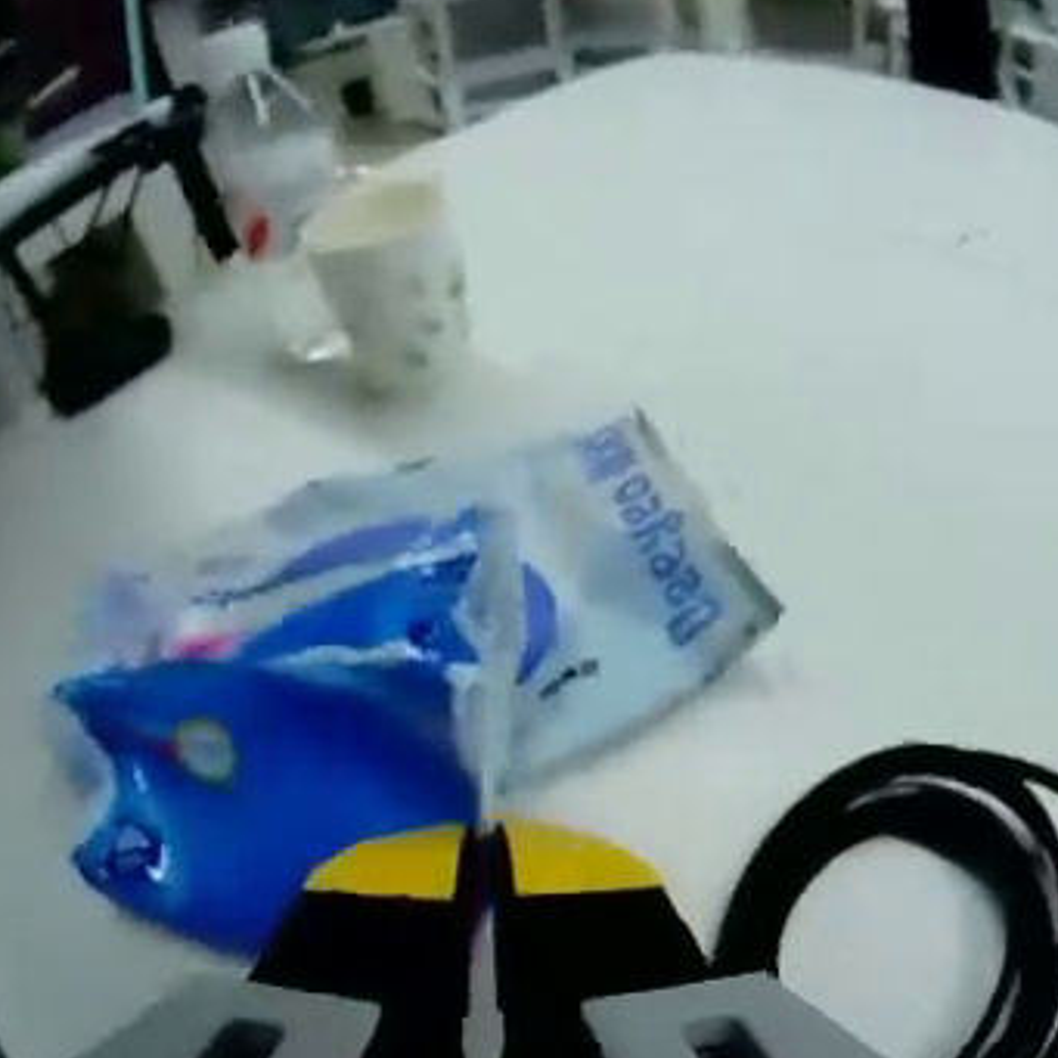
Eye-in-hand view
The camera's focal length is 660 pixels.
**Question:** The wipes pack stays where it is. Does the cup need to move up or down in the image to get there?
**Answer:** down

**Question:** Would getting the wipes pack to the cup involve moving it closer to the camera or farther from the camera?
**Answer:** farther

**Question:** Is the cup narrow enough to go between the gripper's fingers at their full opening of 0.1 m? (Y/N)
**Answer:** Y

